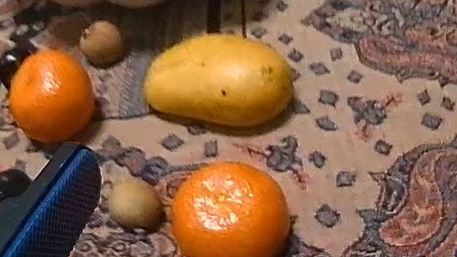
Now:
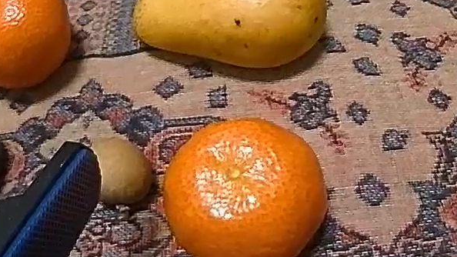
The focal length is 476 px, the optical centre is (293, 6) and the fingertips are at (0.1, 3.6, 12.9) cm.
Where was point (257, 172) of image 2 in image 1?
[236, 197]
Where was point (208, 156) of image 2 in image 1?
[202, 187]
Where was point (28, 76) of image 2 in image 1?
[61, 133]
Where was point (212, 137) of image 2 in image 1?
[205, 174]
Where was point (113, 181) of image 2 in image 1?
[131, 210]
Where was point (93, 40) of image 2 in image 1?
[111, 105]
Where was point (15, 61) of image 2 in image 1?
[52, 122]
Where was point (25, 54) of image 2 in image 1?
[60, 116]
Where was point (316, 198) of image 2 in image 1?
[280, 218]
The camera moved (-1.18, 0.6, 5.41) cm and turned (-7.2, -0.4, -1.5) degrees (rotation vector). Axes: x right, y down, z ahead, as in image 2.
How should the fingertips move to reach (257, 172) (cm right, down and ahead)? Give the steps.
Same point in image 1: (236, 197)
Lens distortion: too large to triangulate
Estimated depth ≈ 11.6 cm
Right of the camera ≈ -0.9 cm
Down from the camera ≈ 4.2 cm
From the fingertips = (right, down, depth) − fingertips = (-0.9, 4.2, 11.6) − (0.1, 3.6, 12.9) = (-1.0, 0.6, -1.3) cm
Is that point where the fingertips would close? yes
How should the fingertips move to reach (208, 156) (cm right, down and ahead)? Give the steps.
Same point in image 1: (202, 187)
Lens distortion: too large to triangulate
Estimated depth ≈ 11.9 cm
Right of the camera ≈ -2.2 cm
Down from the camera ≈ 3.9 cm
From the fingertips = (right, down, depth) − fingertips = (-2.2, 3.9, 11.9) − (0.1, 3.6, 12.9) = (-2.3, 0.3, -1.0) cm
Is that point where the fingertips would close? maybe
